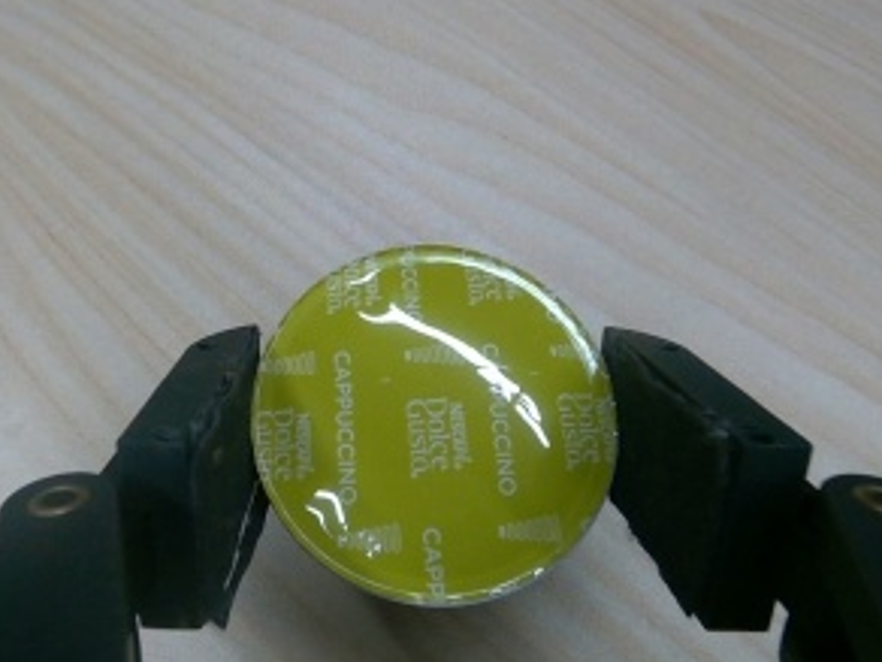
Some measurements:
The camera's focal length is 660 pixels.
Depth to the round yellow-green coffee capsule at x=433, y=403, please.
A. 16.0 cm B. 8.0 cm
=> B. 8.0 cm
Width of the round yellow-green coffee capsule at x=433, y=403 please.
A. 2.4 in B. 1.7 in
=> B. 1.7 in
